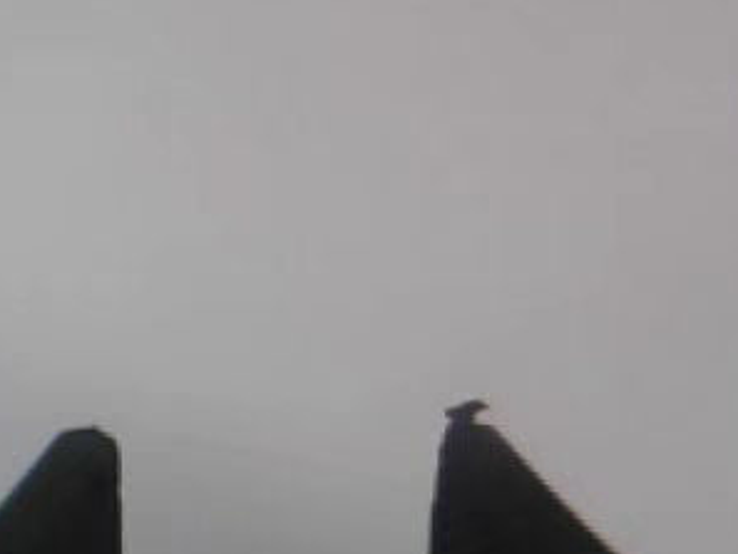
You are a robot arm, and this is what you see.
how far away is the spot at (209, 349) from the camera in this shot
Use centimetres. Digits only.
32.5

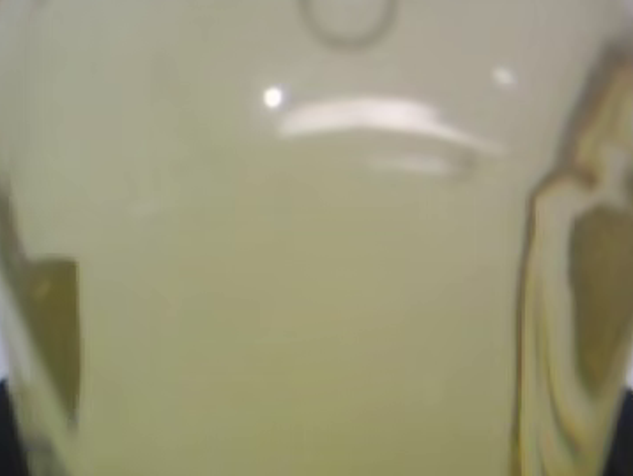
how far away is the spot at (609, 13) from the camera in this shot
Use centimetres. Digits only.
34.0

